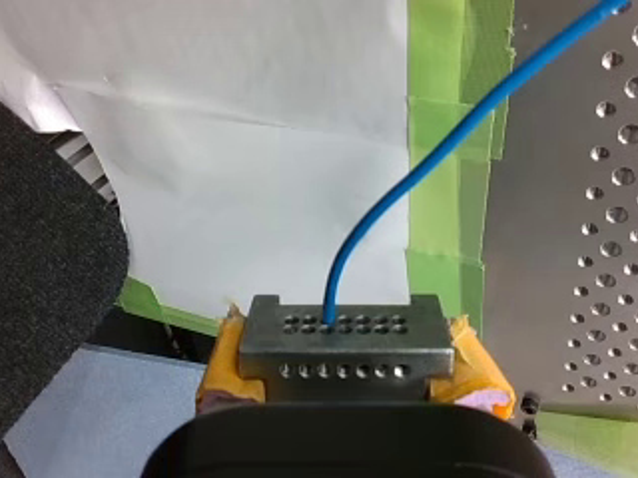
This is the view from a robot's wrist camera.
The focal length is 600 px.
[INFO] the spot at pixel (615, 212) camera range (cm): 26.3
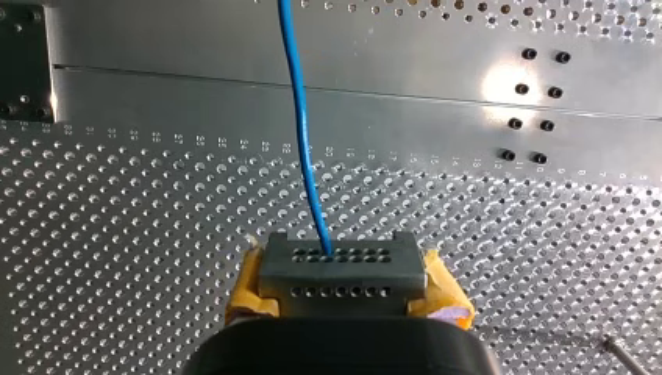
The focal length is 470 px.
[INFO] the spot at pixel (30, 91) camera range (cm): 41.7
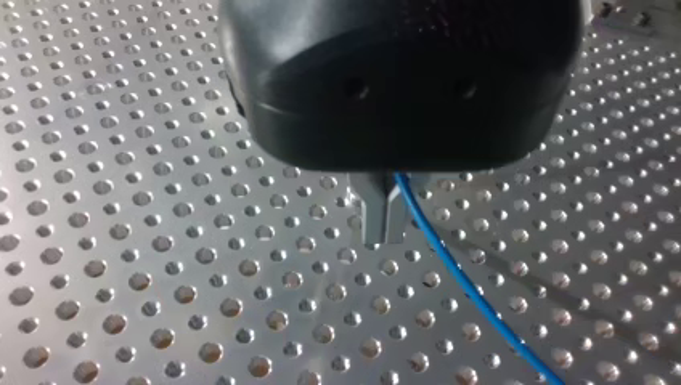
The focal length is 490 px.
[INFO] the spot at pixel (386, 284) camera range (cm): 22.0
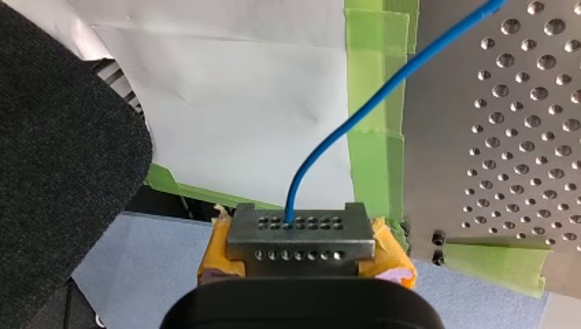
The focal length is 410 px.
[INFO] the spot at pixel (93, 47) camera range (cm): 41.9
